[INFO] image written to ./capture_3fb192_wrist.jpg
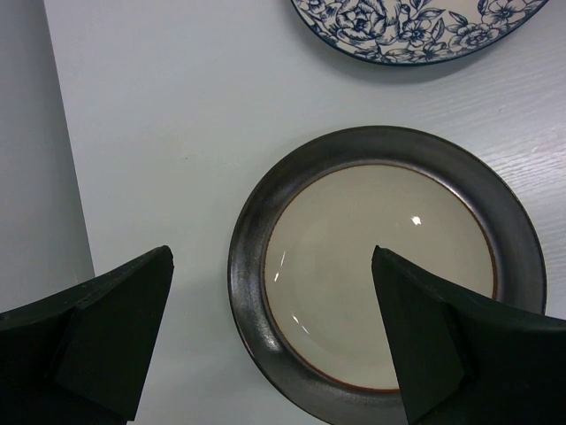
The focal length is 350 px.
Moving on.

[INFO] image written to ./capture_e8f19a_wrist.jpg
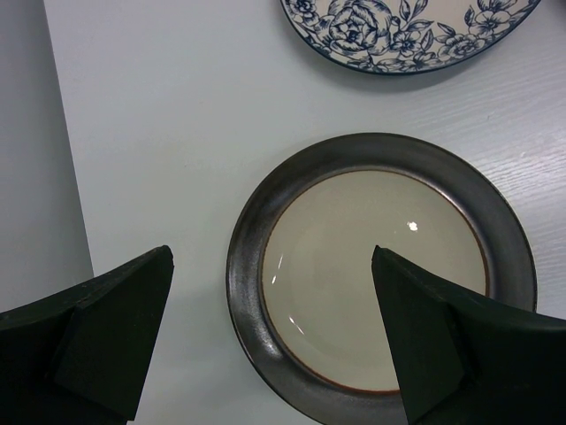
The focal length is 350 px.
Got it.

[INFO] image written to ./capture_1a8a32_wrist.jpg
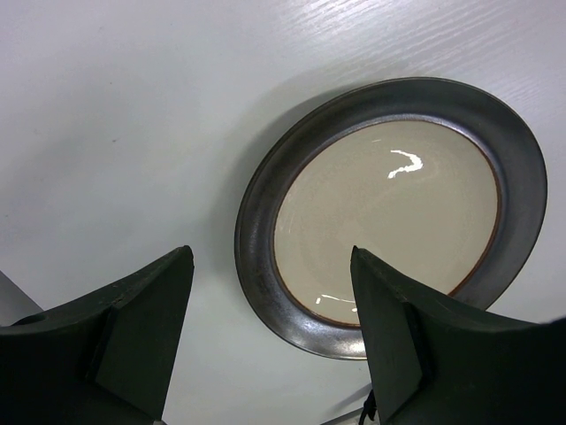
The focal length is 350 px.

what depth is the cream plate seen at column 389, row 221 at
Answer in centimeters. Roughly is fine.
about 26 cm
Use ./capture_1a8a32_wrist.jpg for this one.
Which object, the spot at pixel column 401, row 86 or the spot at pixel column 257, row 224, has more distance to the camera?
the spot at pixel column 257, row 224
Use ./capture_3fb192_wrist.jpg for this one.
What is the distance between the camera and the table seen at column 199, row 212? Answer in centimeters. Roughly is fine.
about 32 cm
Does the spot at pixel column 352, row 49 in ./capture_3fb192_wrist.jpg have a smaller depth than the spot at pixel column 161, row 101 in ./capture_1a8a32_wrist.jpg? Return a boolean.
false
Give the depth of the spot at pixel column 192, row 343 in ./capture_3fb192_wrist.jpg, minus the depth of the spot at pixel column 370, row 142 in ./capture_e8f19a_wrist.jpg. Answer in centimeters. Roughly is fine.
5 cm
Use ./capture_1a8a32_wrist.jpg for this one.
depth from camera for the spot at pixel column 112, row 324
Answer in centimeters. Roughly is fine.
about 8 cm
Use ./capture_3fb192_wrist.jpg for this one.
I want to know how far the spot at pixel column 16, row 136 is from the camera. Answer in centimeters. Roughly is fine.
about 39 cm
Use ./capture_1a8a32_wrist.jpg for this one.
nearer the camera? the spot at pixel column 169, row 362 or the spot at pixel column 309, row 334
the spot at pixel column 169, row 362
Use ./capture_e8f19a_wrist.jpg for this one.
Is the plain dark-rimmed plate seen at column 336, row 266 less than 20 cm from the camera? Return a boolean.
false
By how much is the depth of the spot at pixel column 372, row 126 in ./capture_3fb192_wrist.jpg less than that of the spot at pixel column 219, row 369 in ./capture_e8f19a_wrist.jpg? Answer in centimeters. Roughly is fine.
5 cm
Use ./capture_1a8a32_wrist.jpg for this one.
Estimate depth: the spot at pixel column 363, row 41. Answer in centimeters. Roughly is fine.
about 21 cm
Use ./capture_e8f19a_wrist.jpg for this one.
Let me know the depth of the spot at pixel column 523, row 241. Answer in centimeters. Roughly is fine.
about 23 cm
